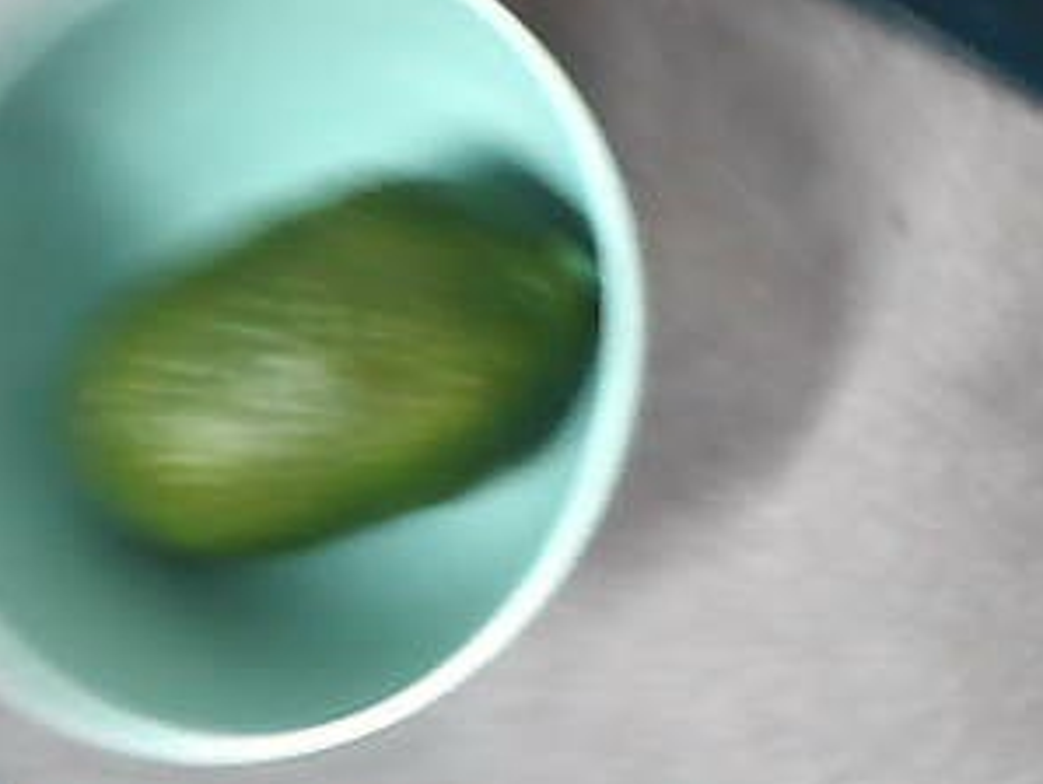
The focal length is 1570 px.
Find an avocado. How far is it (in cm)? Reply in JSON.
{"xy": [330, 362], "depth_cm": 22.9}
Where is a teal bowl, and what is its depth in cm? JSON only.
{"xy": [183, 113], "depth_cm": 25.8}
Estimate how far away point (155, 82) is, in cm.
25.2
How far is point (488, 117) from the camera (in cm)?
24.6
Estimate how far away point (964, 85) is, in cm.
25.2
